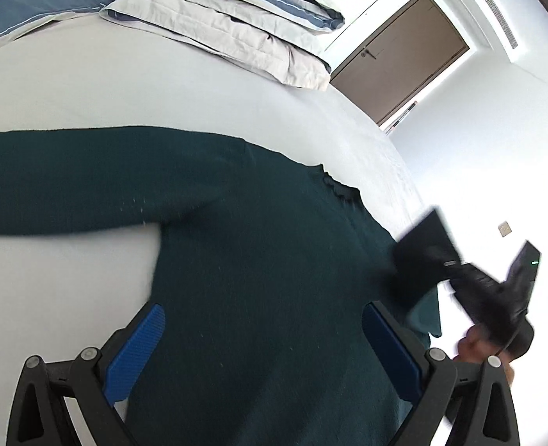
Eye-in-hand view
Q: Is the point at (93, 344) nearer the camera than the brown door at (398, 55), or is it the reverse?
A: the point at (93, 344)
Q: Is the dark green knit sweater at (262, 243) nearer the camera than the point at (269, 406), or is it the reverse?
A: the point at (269, 406)
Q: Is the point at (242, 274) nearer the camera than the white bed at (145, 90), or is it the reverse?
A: the point at (242, 274)
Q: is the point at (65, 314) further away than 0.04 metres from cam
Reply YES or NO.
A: YES
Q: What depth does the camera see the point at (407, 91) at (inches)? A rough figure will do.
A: about 88 inches
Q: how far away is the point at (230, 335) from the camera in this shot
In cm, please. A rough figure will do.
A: about 17 centimetres
